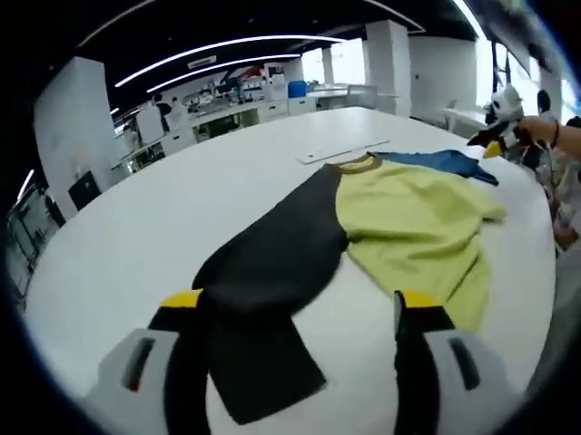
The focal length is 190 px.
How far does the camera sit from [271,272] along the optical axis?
196 millimetres

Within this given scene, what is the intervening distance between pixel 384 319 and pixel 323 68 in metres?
6.93

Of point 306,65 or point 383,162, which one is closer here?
point 383,162

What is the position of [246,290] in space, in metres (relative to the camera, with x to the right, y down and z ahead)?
(-0.052, 0.076, 0.174)

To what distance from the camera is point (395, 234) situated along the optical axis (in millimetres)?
212

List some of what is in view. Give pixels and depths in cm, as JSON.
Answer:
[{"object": "thin pale strip", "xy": [345, 149], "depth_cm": 45.7}, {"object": "white table", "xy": [136, 236], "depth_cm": 28.3}, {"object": "brown collar", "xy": [354, 165], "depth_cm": 36.9}]

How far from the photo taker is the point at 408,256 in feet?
0.62

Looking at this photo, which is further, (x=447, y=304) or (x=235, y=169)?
(x=235, y=169)

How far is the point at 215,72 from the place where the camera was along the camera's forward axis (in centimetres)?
438.8

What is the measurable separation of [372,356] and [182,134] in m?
2.29

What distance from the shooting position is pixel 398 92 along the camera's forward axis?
10.450ft

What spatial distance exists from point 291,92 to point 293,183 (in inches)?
96.87

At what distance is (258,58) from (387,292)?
6978mm

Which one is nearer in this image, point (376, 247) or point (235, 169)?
point (376, 247)

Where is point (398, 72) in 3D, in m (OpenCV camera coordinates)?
(2.176, -3.101, 2.897)

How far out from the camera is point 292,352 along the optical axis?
0.13 metres

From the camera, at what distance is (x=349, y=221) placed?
24.7 centimetres

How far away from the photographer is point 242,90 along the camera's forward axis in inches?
184.45
